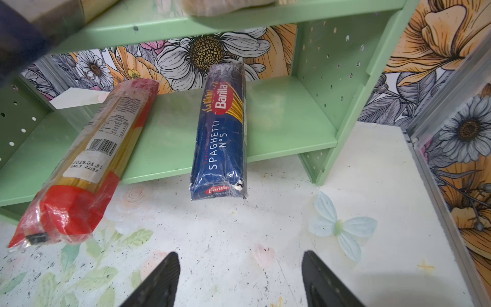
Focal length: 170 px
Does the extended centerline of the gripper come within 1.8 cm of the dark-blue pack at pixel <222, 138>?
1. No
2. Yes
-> 1. No
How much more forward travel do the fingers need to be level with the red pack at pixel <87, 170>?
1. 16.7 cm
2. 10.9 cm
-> 2. 10.9 cm
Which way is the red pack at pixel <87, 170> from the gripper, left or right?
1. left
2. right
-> 1. left
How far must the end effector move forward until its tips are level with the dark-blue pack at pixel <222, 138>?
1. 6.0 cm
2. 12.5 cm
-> 2. 12.5 cm
